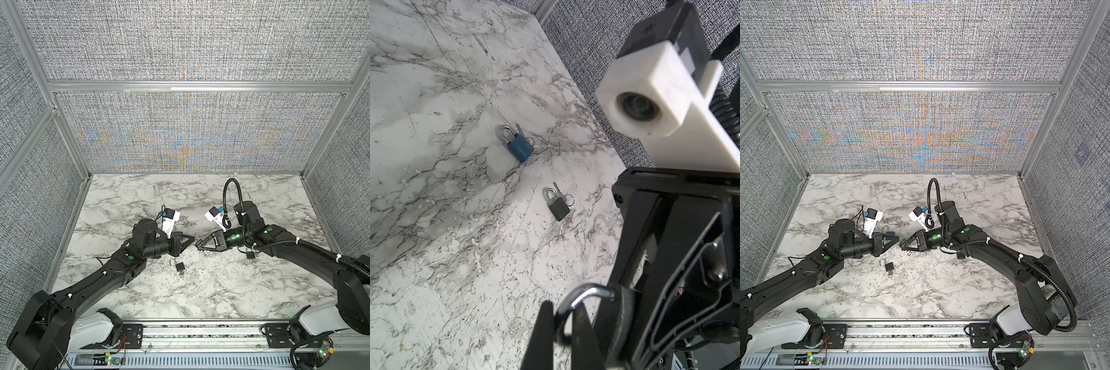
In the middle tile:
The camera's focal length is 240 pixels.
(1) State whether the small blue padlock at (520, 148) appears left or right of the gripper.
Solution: Left.
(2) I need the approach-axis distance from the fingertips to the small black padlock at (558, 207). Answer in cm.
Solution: 26.6 cm.
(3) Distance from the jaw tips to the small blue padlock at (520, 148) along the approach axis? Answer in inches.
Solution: 11.7 in.
